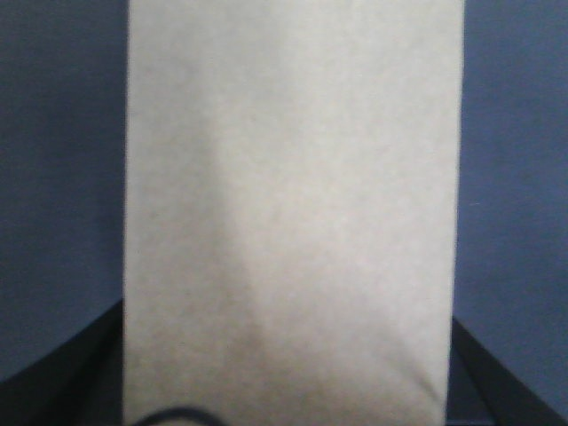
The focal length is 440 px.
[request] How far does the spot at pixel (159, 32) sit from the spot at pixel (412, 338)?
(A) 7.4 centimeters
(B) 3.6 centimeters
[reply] (A)
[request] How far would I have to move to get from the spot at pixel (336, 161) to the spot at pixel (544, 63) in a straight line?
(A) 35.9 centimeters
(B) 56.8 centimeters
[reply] (A)
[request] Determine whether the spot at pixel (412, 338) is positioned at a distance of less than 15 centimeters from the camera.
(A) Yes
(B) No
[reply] (A)
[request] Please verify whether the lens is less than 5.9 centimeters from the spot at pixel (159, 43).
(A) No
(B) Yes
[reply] (A)
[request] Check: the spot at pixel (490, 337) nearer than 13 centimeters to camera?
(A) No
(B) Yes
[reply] (A)
